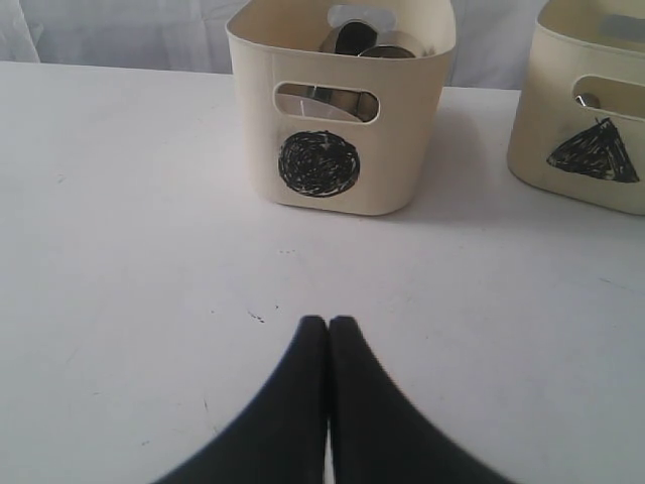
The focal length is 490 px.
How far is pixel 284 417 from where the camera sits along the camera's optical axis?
7.5 centimetres

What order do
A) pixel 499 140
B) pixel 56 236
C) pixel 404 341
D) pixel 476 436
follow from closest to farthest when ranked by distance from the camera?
pixel 476 436
pixel 404 341
pixel 56 236
pixel 499 140

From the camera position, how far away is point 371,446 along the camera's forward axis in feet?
0.221

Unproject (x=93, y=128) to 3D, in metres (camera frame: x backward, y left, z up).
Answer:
(-0.555, 0.253, 0.101)

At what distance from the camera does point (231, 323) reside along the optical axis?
0.328 meters

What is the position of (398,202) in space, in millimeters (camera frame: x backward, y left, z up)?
(-432, -68, 15)

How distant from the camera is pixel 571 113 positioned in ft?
1.346

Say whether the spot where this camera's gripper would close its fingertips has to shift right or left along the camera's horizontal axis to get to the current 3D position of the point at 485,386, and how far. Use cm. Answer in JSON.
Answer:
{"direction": "right", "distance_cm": 9.6}

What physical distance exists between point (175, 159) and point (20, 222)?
0.151 meters

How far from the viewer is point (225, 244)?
0.397 m

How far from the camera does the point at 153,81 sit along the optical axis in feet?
2.219

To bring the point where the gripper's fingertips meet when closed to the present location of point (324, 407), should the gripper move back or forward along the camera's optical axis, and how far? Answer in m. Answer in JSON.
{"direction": "back", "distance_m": 0.031}

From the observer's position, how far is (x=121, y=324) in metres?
0.325

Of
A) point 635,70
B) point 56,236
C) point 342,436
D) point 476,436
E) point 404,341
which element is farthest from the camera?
point 56,236

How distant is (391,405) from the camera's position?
0.259 feet

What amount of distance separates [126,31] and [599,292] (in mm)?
712

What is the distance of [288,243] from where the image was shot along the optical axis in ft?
1.318

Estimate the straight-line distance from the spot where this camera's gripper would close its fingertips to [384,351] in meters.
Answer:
0.205

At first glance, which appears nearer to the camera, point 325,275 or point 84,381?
point 84,381

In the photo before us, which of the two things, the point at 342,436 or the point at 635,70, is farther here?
the point at 635,70

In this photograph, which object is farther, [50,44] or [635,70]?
[50,44]

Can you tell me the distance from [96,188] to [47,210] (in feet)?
0.151

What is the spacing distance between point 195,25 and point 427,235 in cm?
52.2

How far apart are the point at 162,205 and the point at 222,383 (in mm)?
202

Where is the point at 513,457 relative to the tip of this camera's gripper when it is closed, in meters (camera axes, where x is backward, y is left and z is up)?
(-0.141, -0.099, -0.092)

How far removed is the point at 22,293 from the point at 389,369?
25.3 centimetres

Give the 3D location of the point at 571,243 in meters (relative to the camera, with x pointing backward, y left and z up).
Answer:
(-0.417, -0.210, -0.020)
